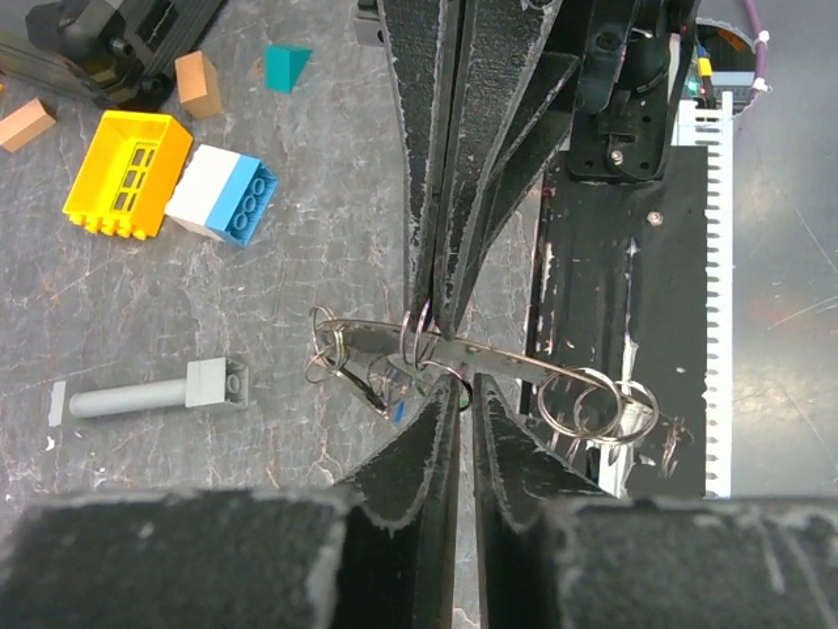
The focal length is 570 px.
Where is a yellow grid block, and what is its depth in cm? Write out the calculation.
Pixel: (122, 190)
Edge pixels: (105, 233), (152, 114)
Size in the image = √((152 - 105)² + (233 - 114)²) = 128 px
Real size ≈ 10.6 cm
Depth = focal length × real size / size in the image = 570 × 10.6 / 128 = 47.2 cm
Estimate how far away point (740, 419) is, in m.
0.355
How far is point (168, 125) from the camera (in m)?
0.459
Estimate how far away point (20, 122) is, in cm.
51.3
